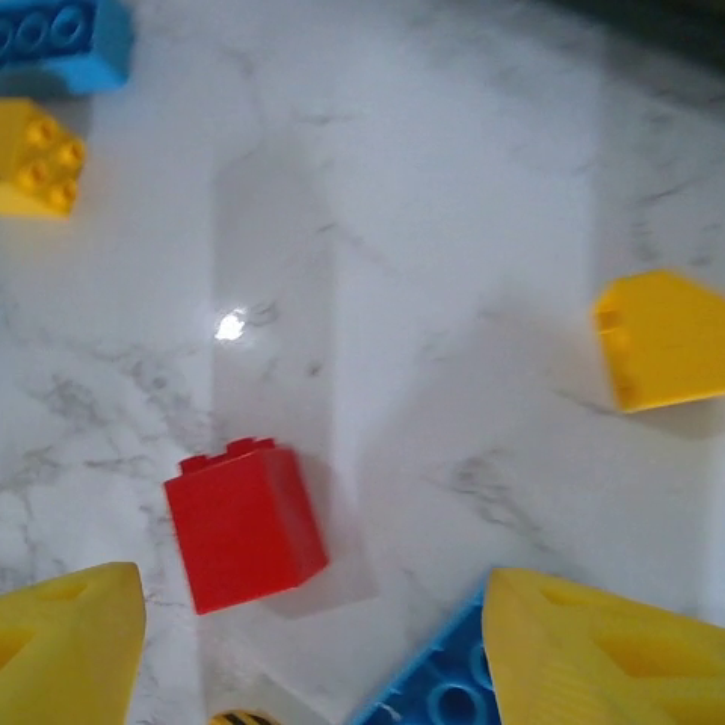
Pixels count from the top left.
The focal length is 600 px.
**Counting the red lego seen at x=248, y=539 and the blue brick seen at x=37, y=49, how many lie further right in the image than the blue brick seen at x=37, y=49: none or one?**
one

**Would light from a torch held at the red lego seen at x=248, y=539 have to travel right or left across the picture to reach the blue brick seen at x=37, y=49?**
left

